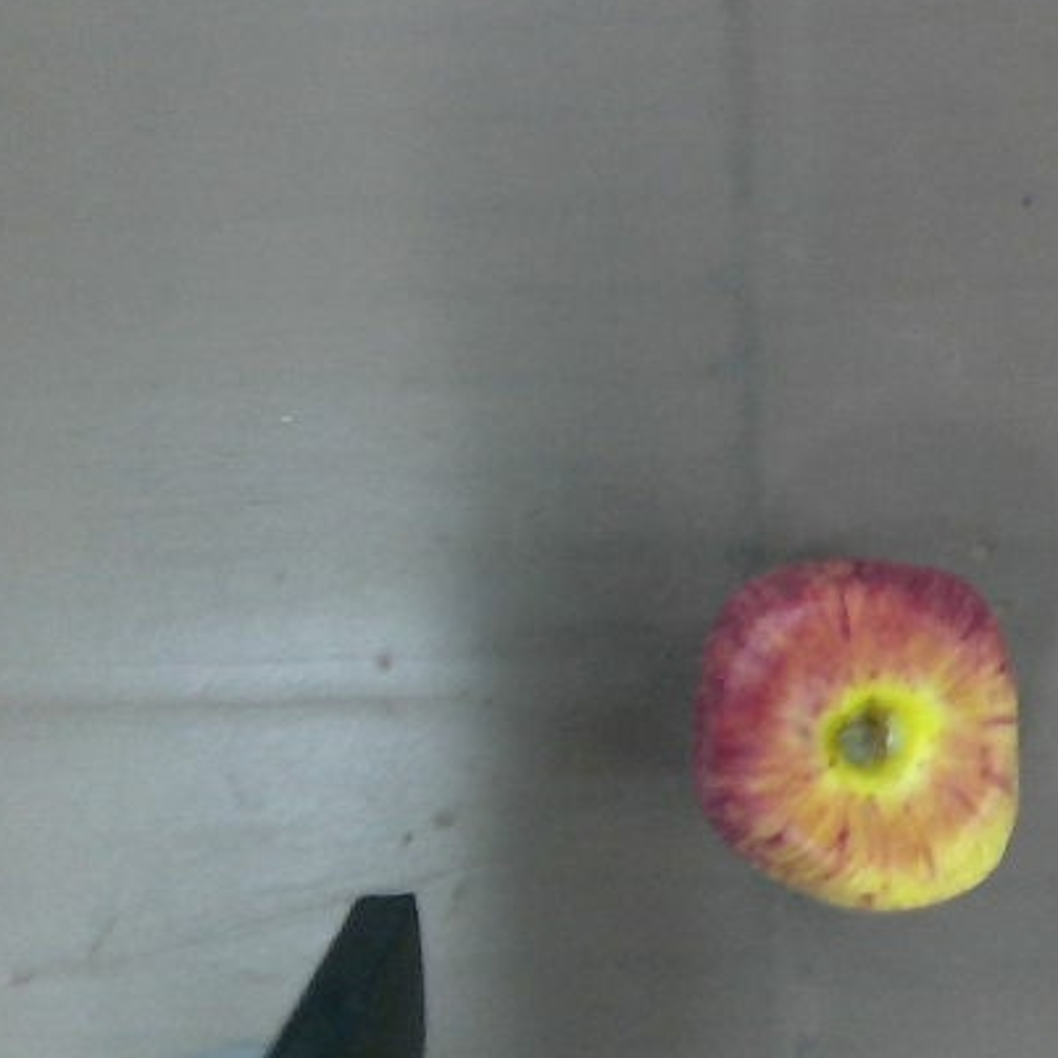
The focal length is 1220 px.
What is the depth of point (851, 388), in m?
0.28
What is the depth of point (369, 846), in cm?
28.6
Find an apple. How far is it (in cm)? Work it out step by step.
Pixel: (856, 701)
Edge pixels: (856, 561), (856, 906)
Span in pixels = 906 − 561 = 345 px
Physical span ≈ 6.3 cm
Distance from the camera = focal length × physical span / span in pixels = 1220 × 6.3 / 345 = 22.3 cm
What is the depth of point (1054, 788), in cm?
27.9
